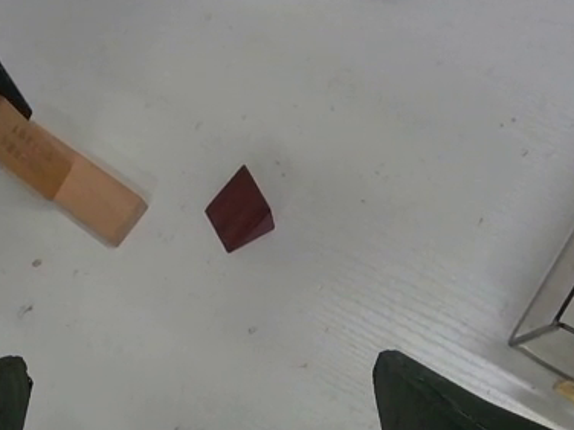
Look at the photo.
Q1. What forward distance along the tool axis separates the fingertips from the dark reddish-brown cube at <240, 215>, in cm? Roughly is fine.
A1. 15 cm.

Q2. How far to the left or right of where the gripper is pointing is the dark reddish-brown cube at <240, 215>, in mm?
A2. That's 16 mm to the right.

